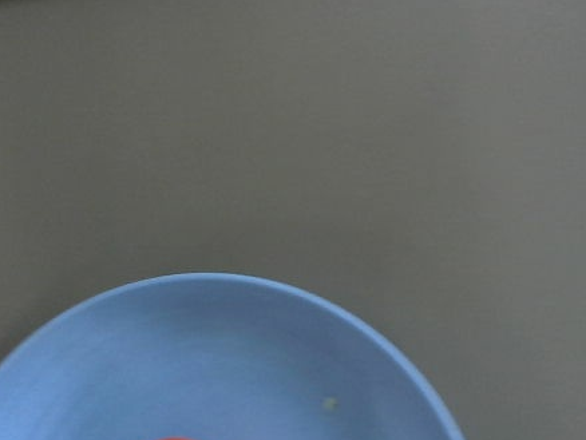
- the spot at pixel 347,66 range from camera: 0.274 m
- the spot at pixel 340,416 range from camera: 0.262 m
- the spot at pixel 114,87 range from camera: 0.291 m
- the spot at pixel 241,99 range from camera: 0.281 m
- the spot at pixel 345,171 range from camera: 0.273 m
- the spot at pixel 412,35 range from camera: 0.270 m
